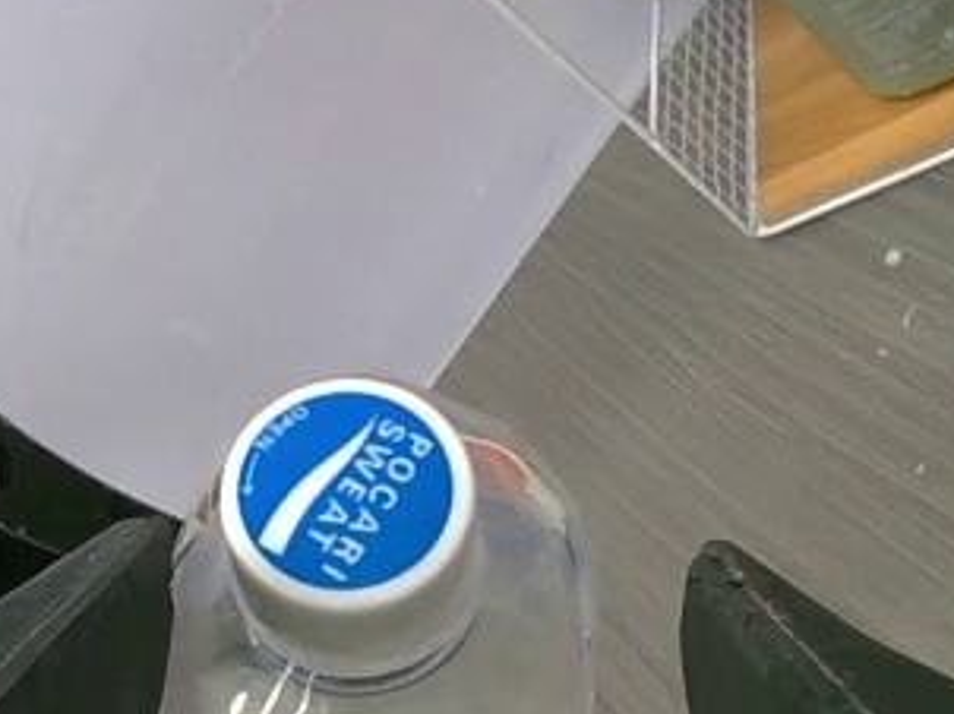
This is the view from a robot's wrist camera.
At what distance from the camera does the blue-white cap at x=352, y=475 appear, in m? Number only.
0.141
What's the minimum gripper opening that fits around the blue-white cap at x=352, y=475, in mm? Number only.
28
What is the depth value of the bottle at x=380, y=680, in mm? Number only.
158
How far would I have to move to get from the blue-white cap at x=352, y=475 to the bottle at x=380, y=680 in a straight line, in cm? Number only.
3.2
